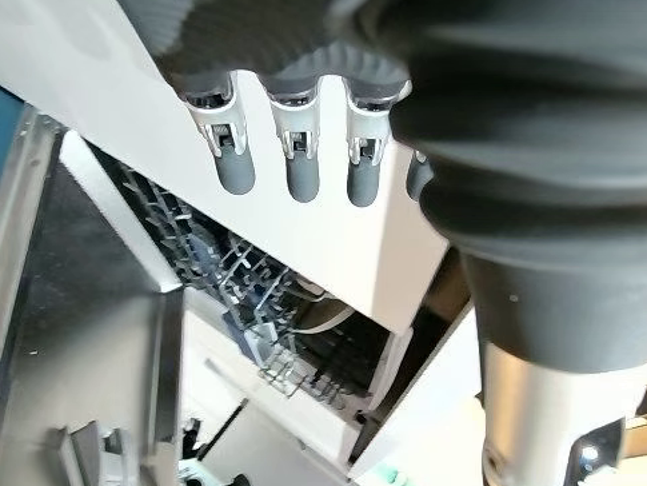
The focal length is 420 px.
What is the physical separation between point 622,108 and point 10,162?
1.715 ft

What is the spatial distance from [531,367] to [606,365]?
0.01 meters

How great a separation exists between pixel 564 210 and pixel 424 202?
2.3 centimetres

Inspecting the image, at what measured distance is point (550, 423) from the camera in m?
0.08

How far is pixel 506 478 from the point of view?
97mm

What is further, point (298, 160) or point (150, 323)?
point (150, 323)

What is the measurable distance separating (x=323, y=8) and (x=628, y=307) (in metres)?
0.07

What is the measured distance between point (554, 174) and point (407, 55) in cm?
2.8

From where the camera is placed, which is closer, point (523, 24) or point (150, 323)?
point (523, 24)

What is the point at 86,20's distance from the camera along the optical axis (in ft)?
0.98

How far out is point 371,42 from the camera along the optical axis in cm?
7.1

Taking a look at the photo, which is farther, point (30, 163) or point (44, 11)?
point (30, 163)

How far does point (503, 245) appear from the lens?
0.06m

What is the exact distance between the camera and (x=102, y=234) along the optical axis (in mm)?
627

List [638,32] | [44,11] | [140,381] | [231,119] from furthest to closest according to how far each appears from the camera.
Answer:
[140,381] → [44,11] → [231,119] → [638,32]

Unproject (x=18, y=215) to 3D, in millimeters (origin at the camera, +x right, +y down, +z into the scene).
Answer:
(-298, -25, 416)

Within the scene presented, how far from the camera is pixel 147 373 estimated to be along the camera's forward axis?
686 millimetres

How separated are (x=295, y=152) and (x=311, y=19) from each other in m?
0.09

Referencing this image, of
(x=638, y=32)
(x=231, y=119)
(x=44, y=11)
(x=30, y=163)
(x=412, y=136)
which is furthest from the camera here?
(x=30, y=163)

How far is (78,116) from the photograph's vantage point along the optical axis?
1.384 feet

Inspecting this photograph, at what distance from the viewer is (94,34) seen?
304mm

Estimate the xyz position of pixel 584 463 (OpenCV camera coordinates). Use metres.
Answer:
(0.057, 0.048, 0.086)

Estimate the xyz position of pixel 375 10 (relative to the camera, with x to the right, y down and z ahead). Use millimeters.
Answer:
(8, -34, 65)
